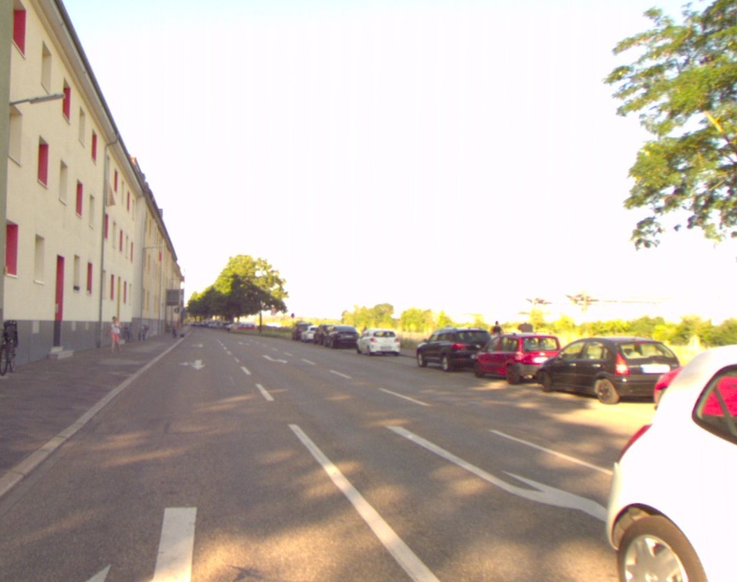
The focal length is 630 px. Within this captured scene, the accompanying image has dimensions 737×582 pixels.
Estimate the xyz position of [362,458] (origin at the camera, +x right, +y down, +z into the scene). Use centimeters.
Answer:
(-17, 202, 778)

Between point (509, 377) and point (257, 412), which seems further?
point (509, 377)

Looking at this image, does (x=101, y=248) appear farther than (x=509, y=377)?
Yes

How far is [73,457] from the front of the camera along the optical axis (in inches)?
278

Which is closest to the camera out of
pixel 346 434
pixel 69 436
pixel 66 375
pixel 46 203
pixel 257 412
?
pixel 69 436

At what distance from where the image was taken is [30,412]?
9522 mm

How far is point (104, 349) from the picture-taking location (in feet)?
88.4

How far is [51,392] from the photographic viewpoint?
39.5 ft

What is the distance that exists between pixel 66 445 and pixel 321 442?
11.2ft

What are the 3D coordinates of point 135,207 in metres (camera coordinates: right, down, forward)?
(-16.28, -5.91, 41.49)

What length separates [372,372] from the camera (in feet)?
74.9

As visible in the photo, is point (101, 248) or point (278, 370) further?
point (101, 248)

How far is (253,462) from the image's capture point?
718 cm

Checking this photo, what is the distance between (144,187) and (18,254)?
2713 centimetres

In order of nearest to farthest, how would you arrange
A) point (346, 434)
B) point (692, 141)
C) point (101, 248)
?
point (346, 434), point (692, 141), point (101, 248)

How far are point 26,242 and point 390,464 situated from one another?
13.1 m

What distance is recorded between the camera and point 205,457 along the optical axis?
7225 millimetres

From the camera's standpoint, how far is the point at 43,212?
17.5 m

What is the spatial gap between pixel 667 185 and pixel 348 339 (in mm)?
26019

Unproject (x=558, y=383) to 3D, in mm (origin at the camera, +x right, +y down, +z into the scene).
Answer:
(4461, 2423, 18165)

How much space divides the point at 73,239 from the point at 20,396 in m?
12.0

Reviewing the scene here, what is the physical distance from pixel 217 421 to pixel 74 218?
51.5 ft

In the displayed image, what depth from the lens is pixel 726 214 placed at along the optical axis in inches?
896
